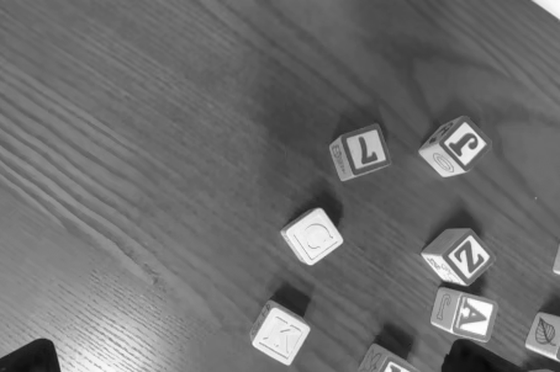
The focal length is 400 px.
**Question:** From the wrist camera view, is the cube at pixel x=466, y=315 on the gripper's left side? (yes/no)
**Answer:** no

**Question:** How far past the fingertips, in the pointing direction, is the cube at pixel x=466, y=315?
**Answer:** about 15.2 centimetres

